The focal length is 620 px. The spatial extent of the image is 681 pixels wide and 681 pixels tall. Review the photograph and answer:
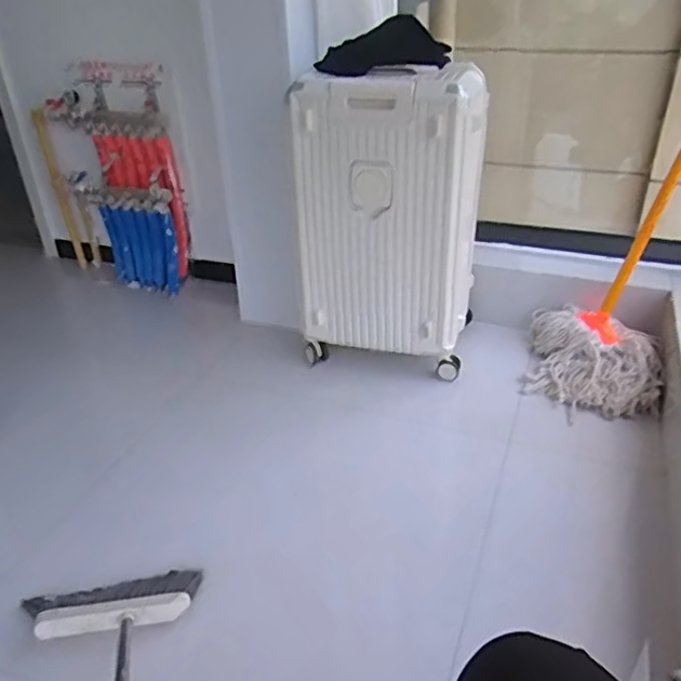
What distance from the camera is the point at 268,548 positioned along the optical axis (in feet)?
4.075

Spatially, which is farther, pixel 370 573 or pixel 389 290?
pixel 389 290

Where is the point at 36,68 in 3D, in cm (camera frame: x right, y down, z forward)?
(-99.1, -88.6, 201.9)

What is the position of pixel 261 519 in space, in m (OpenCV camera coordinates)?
(-0.169, 0.381, 1.318)

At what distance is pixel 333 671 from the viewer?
3.409 ft

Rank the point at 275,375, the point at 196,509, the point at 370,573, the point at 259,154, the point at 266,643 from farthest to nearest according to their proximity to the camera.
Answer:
the point at 275,375 > the point at 259,154 > the point at 196,509 > the point at 370,573 > the point at 266,643

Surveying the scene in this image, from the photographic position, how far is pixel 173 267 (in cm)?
209.6

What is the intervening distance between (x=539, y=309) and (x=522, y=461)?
555mm

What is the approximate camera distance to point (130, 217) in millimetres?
2032

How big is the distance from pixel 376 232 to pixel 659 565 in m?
0.876

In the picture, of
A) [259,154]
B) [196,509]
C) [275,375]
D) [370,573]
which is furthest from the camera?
[275,375]

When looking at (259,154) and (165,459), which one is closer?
(259,154)

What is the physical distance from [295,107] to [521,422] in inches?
34.34

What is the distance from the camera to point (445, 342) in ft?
5.045

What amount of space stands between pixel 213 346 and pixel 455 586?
1263mm

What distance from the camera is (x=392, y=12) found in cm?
151.6

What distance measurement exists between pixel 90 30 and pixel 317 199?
3.459ft

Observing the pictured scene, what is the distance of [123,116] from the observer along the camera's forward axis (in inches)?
73.85

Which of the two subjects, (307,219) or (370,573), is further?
(307,219)

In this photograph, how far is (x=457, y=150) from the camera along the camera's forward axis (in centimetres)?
132.5

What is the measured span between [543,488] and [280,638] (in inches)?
23.73

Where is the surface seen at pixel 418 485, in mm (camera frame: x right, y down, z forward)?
(171, 317, 1353)

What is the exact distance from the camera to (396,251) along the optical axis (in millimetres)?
1443
